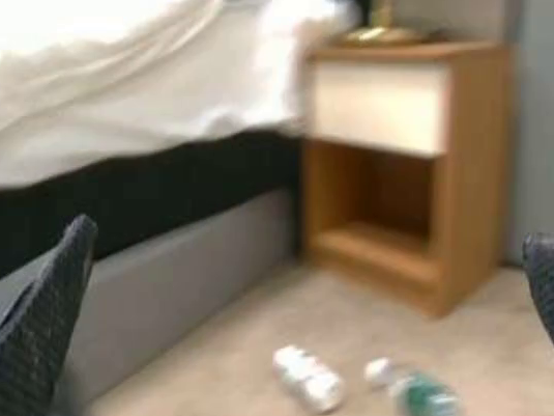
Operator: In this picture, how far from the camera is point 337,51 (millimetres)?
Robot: 1186 mm
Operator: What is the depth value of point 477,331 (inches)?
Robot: 42.2 in
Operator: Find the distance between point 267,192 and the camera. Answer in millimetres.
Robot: 1281 mm
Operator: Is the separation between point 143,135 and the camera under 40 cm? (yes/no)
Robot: no
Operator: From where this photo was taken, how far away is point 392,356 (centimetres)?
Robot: 99.7 cm
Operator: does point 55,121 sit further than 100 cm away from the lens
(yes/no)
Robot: no
